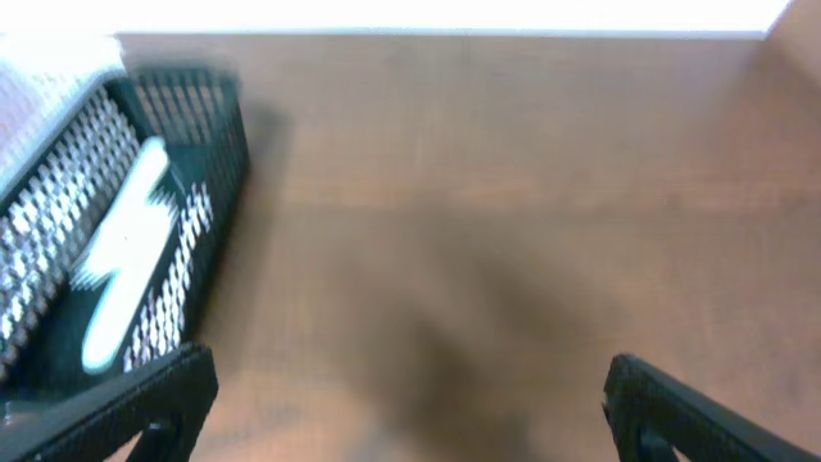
To point right at the black basket located at x=175, y=103, I need to shift 220 mm left and 18 mm up.
In the pointing direction, the distance still to close between the jaws and the black basket located at x=175, y=103 is 329 mm.
